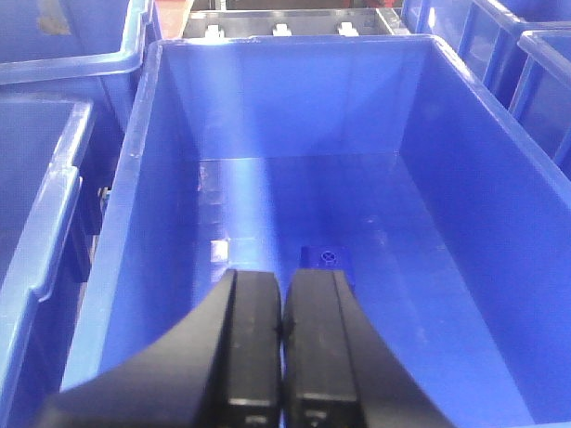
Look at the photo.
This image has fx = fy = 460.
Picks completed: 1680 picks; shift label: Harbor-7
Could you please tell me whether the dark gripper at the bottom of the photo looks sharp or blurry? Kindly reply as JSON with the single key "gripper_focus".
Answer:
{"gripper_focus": "blurry"}
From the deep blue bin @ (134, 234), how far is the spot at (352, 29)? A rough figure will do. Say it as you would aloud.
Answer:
Eighty-four centimetres.
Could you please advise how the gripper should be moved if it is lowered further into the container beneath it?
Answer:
Please lower it slowly and keep it clear of the side walls so that it doesn't knock them.
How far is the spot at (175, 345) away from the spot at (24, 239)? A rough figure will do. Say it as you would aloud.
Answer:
Twenty-seven centimetres.
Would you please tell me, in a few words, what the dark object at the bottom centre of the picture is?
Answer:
The robot's gripper jaws
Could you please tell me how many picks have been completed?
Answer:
So far, 1680 picks have been completed.
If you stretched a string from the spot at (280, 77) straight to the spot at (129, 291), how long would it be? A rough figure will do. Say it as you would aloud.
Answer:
Thirty-six centimetres.
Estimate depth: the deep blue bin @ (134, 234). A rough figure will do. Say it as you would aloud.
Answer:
Thirty-two centimetres.
